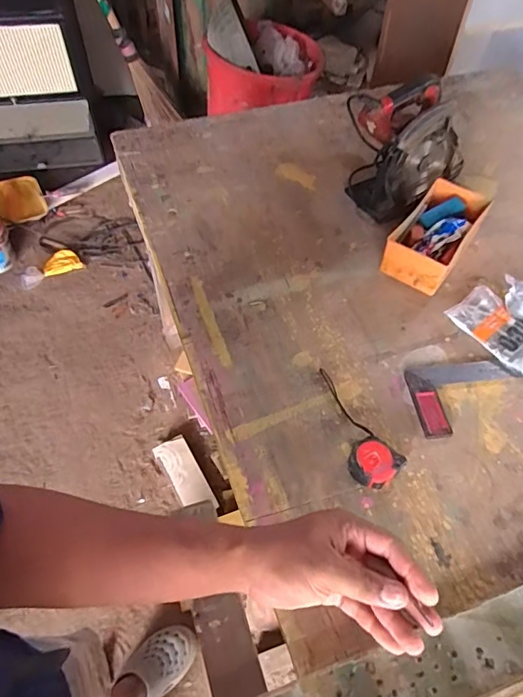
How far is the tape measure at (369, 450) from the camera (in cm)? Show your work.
Opposite edges: (319, 369), (405, 463)
Real size ≈ 19.2 cm
Apparent size = √((405 - 319)² + (463 - 369)²) = 127 px
Focal length ≈ 490 px
Distance = focal length × real size / apparent size = 490 × 19.2 / 127 = 74.1 cm
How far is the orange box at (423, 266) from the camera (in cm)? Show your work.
Opposite edges: (463, 187), (400, 283)
Real size ≈ 22.7 cm
Apparent size = √((463 - 400)² + (283 - 187)²) = 115 px
Distance = focal length × real size / apparent size = 490 × 22.7 / 115 = 96.7 cm
